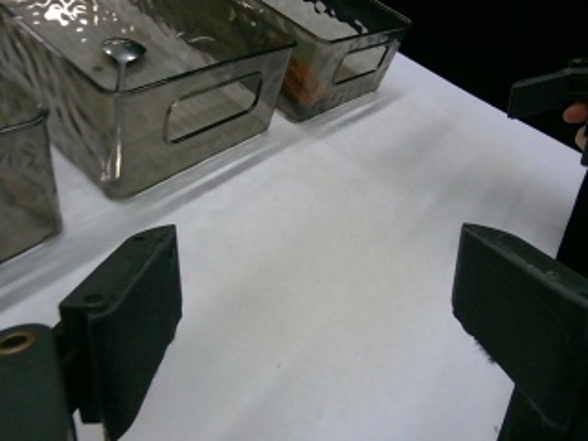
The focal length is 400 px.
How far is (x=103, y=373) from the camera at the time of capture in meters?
0.065

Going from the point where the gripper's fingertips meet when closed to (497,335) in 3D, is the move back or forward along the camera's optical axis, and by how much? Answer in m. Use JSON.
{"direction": "back", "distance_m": 0.030}

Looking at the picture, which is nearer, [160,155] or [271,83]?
[160,155]

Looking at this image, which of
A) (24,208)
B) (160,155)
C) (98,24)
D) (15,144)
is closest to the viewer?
(15,144)

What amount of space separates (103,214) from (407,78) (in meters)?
0.403

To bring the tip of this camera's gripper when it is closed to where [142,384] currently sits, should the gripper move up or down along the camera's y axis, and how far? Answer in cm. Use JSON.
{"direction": "down", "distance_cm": 2.5}

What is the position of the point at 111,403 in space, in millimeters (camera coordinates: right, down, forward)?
(-31, 31, 67)

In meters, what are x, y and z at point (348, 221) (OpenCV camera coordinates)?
(0.039, 0.001, 0.290)

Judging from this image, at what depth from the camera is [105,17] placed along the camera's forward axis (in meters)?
0.384

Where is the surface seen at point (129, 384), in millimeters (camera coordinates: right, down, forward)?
(-30, 30, 71)

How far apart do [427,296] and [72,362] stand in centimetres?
23.7

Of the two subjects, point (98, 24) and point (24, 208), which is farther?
point (98, 24)

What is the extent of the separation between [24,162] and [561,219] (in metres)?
0.423

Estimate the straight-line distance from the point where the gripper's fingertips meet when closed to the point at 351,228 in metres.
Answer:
0.176

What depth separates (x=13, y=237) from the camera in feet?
0.617

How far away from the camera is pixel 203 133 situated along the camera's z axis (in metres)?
0.262

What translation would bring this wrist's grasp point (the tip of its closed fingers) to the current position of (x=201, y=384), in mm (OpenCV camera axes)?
(-51, 69, 71)

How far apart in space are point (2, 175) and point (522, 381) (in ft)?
0.632

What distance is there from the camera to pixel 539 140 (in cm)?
48.0

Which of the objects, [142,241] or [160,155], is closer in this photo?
[142,241]

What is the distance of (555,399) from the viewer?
7.0 centimetres

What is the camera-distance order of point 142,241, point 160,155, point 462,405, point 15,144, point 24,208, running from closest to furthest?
point 142,241 < point 15,144 < point 24,208 < point 462,405 < point 160,155

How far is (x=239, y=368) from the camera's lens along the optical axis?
0.195 m

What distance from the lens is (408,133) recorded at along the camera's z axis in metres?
0.404

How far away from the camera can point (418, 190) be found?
0.342 meters

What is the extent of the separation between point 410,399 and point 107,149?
0.686 ft

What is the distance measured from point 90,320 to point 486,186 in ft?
1.264
